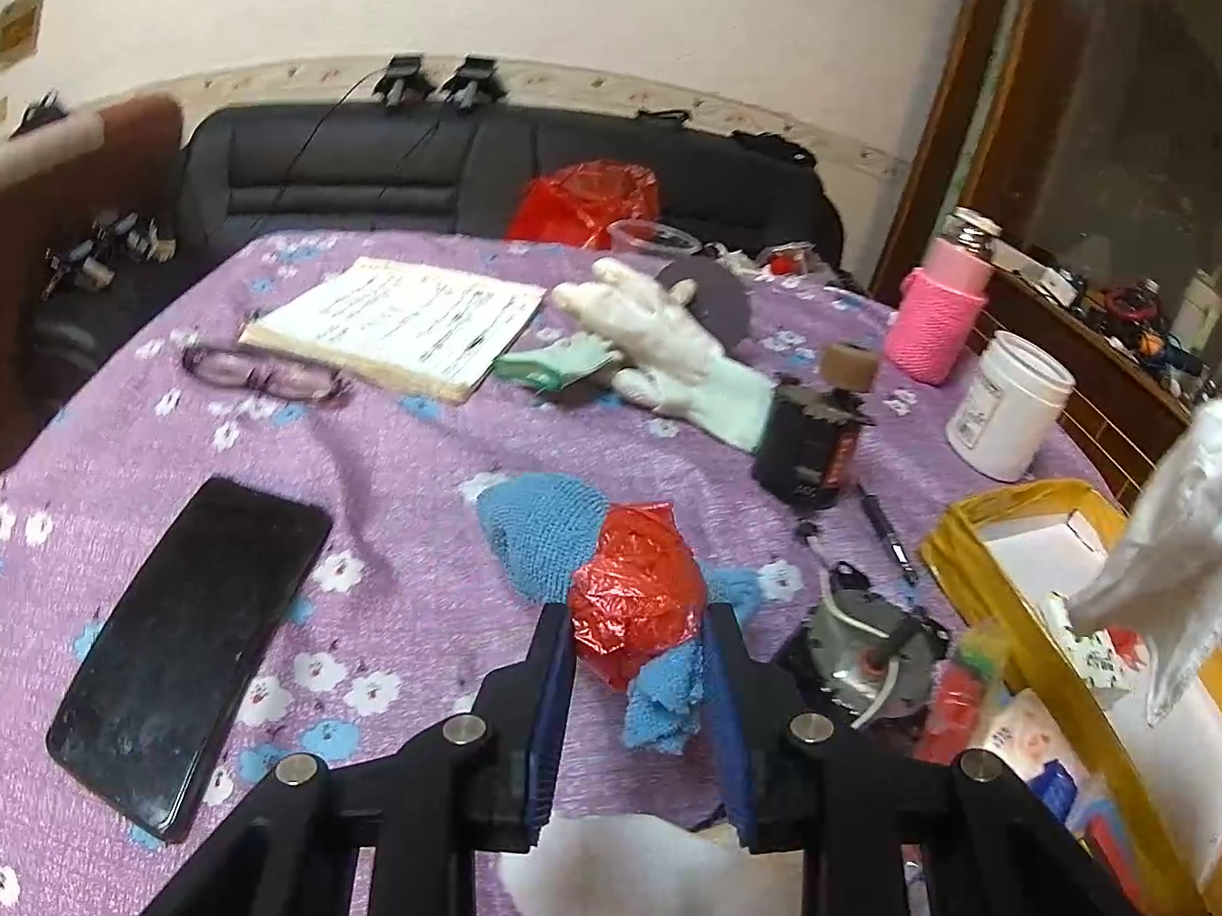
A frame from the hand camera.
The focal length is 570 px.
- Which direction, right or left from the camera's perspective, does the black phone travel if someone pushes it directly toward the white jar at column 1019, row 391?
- Right
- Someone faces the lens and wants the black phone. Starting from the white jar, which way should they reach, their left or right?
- Right
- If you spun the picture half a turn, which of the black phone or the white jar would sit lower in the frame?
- The white jar
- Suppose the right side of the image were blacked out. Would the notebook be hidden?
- No
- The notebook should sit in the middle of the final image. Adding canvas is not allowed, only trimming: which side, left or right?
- Right
